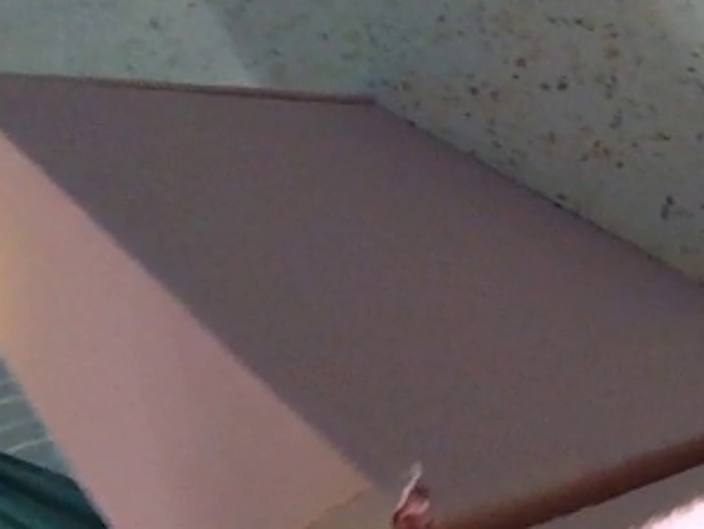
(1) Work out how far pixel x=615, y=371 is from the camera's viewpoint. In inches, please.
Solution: 5.1 inches
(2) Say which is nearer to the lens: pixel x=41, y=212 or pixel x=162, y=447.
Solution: pixel x=162, y=447
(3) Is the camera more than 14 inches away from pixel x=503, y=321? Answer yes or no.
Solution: no
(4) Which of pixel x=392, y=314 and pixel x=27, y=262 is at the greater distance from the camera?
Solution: pixel x=27, y=262
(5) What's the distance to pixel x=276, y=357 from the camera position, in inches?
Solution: 4.5 inches
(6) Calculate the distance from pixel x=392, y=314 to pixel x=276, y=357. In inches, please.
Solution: 0.9 inches
